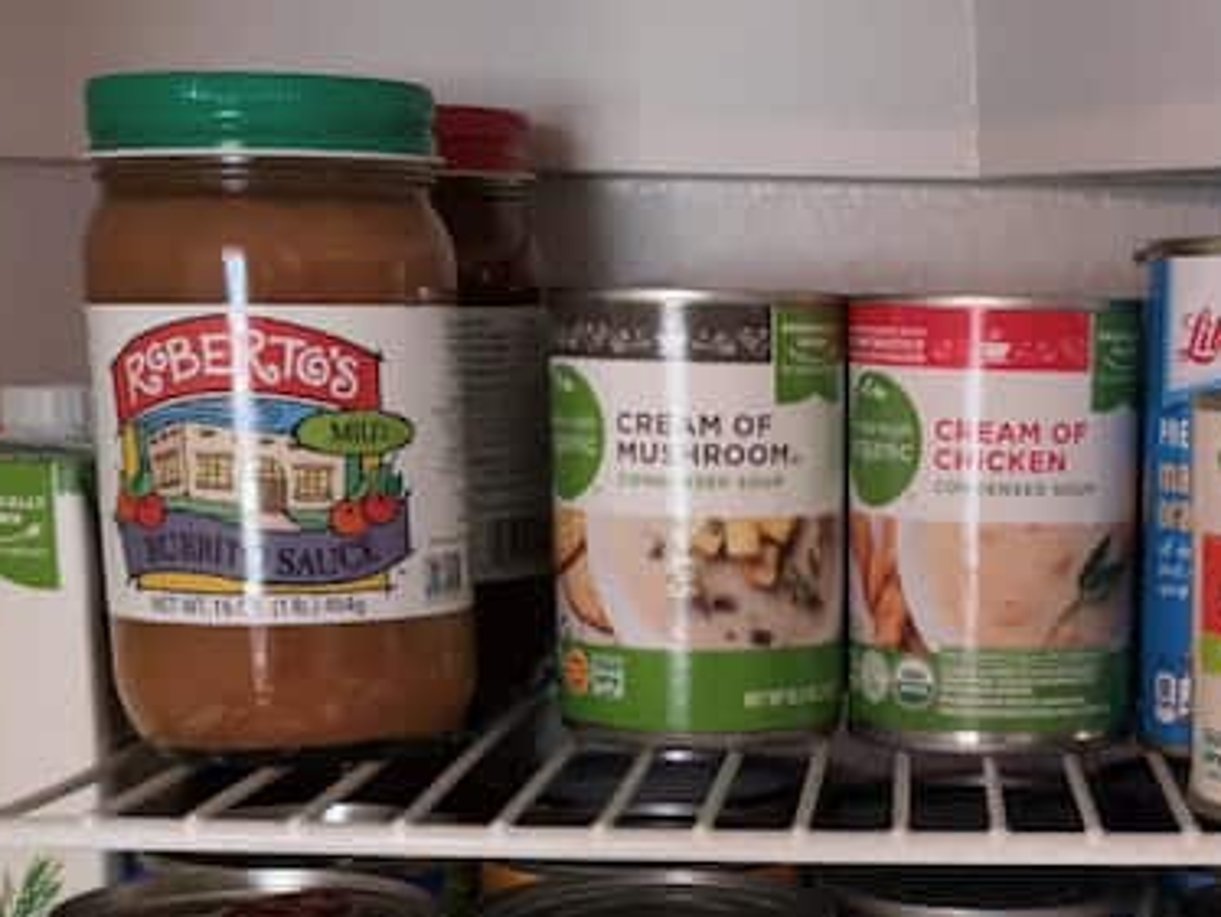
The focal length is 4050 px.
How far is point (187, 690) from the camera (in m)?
0.813
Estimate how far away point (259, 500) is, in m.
0.794
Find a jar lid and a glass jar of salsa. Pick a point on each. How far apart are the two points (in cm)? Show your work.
Jar lid: pixel (256, 115), depth ≈ 77.8 cm
Glass jar of salsa: pixel (275, 412), depth ≈ 79.0 cm
Difference in the image plane ≈ 5.6 cm
Depth difference = 79.0 − 77.8 = 1.2 cm
Distance = √(difference in the image plane² + depth difference²) = √(5.6² + 1.2²) = 5.7 cm
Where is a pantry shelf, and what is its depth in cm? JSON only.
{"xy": [919, 817], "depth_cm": 85.8}
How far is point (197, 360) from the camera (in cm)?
78.9
